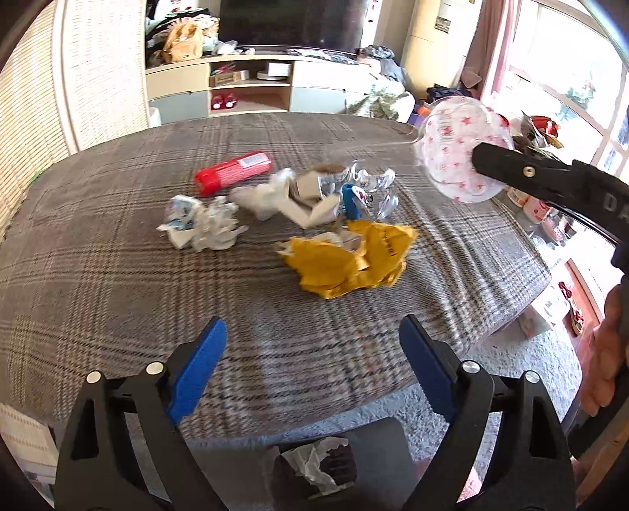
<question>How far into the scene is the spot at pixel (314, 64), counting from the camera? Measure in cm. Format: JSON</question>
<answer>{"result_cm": 111.5}</answer>
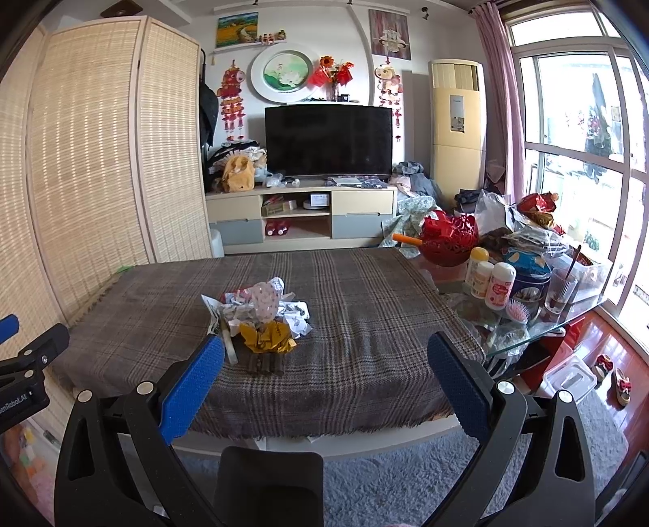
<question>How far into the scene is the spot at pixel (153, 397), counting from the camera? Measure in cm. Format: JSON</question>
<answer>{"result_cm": 6.1}</answer>
